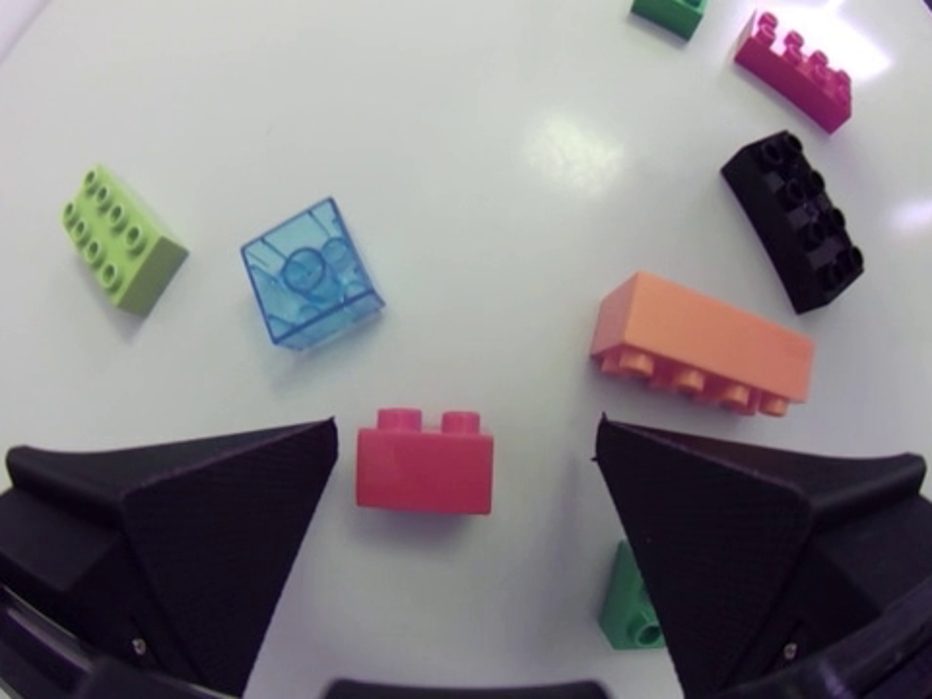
Q: How much distance separates the camera from the small red brick?
A: 3.7 inches
Q: Say the depth of the table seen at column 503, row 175.
A: 5.6 inches
Q: Check the length of the small red brick.
A: 1.2 inches
